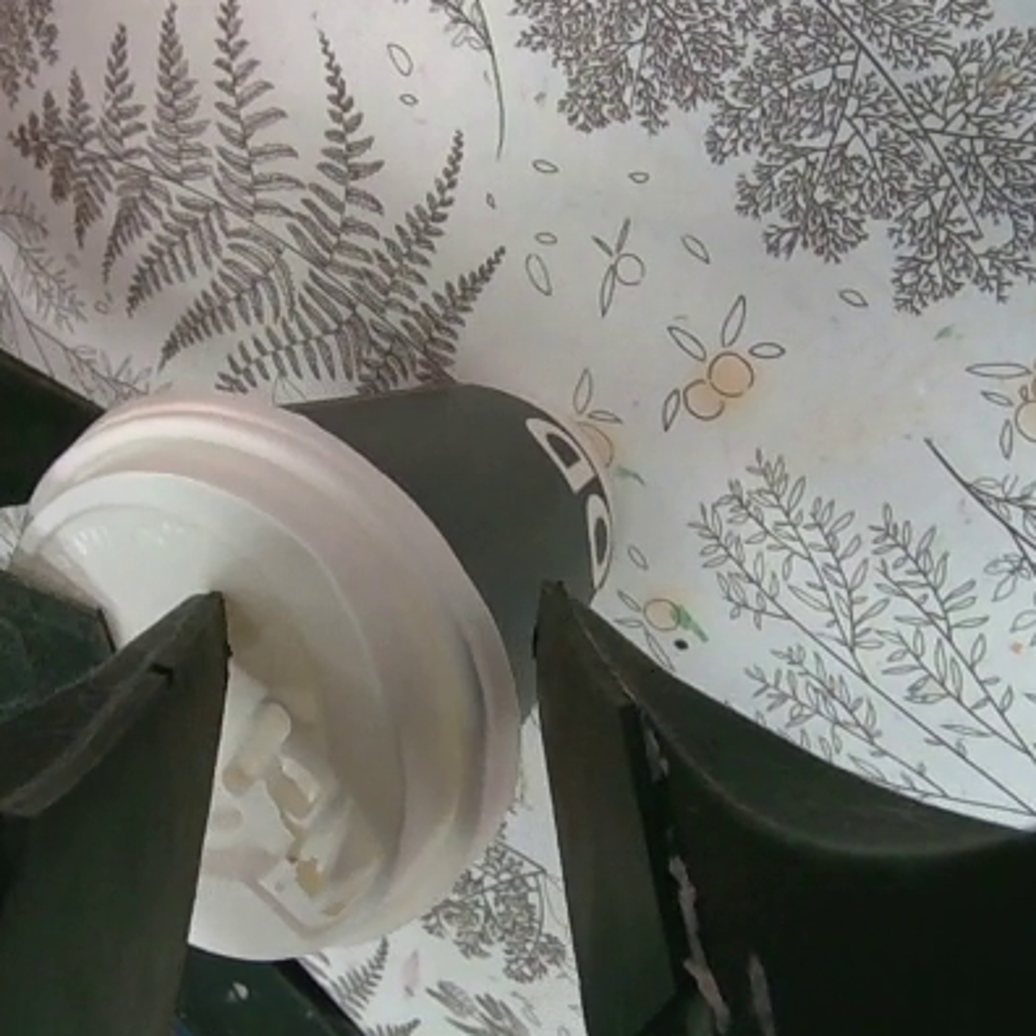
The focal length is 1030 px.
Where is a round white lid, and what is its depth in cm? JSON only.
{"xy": [370, 723], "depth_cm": 13.9}
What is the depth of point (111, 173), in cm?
28.5
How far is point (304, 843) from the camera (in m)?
0.150
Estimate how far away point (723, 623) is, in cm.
23.4
